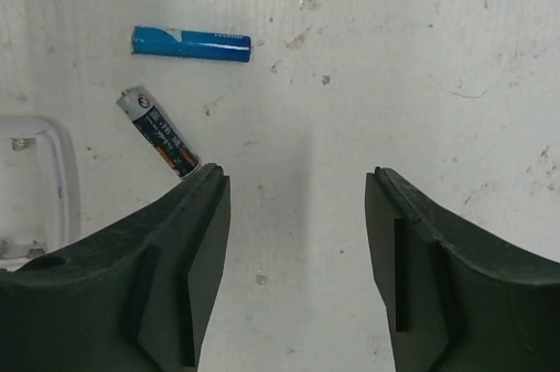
With pixel x increasing to the right, is the image centre's x minus the blue battery at <171, 43>'s x-coordinate negative or positive?
positive
Which side should I shove the blue battery at <171, 43> from, left or right, so it slides out of the frame across the more distant side edge?
left
